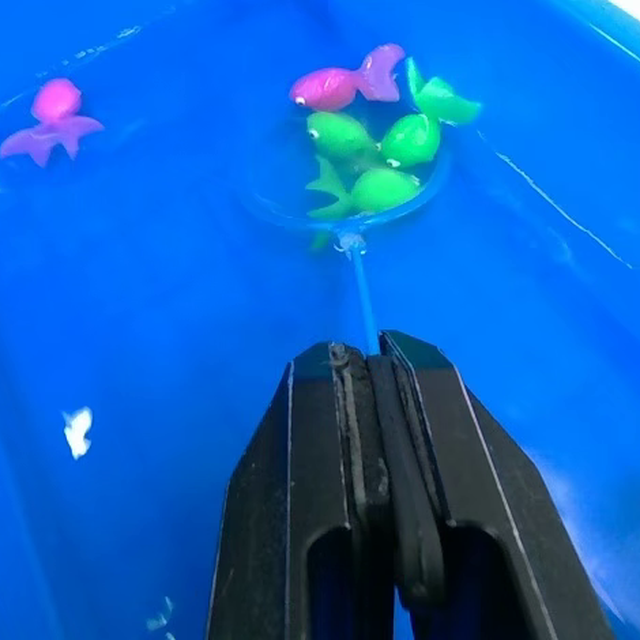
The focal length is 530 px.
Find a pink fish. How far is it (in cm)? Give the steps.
Pixel: (341, 82)
Edges: (292, 88), (391, 72)
Apparent span = sqrt((391 - 292)^2 + (88 - 72)^2) = 100 px
Physical span: about 3.4 cm
Distance = focal length * physical span / apparent span = 530 * 3.4 / 100 = 18.0 cm
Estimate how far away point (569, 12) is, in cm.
11.1
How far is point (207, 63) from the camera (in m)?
0.205
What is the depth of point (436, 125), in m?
0.169
